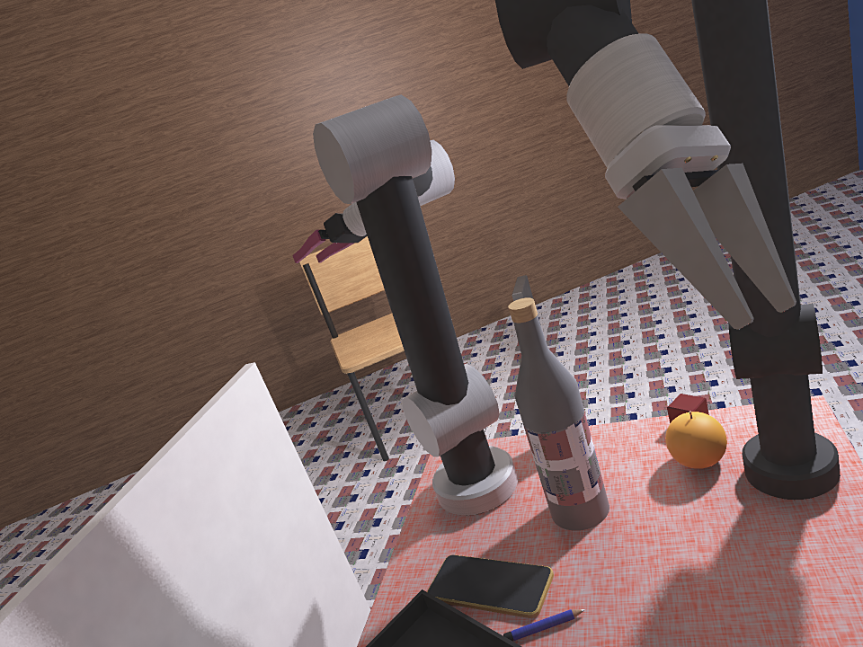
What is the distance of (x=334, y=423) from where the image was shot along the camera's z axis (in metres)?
3.13

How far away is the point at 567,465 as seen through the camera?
76.2 cm

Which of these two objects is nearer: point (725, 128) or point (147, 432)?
point (725, 128)

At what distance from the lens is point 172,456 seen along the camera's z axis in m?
0.89

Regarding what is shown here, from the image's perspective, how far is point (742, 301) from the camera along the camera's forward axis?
39.0 centimetres

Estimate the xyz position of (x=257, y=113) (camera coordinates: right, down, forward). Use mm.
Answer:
(-825, -996, 3023)

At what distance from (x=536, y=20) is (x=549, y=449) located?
0.48 meters

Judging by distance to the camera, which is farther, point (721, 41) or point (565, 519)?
point (565, 519)

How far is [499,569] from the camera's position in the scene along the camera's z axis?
770mm

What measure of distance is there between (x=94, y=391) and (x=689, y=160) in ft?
11.00

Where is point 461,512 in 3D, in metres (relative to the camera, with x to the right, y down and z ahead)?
(0.042, 0.264, 0.888)

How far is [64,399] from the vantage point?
314.9 centimetres

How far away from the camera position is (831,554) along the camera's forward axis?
656 millimetres

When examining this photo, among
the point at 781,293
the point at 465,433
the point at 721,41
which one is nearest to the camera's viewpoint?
the point at 781,293

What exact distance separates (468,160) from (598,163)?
0.76 meters

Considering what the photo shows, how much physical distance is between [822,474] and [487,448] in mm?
405

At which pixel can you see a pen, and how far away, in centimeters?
(542,624), 67.8 centimeters

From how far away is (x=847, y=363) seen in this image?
2300 millimetres
